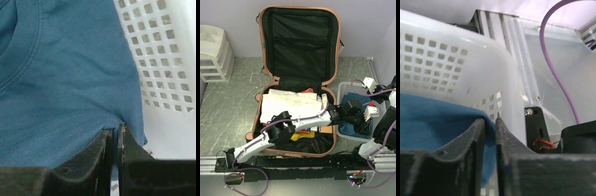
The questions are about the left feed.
- the spot at x=75, y=11 range from camera: 7.6 inches
- camera-to-T-shirt at x=7, y=84 distance: 7.8 inches
- straight-line distance the spot at x=135, y=7 to the T-shirt at x=7, y=84: 4.8 inches
- far object the spot at x=73, y=120 vs the basket wall at x=171, y=58: the spot at x=73, y=120
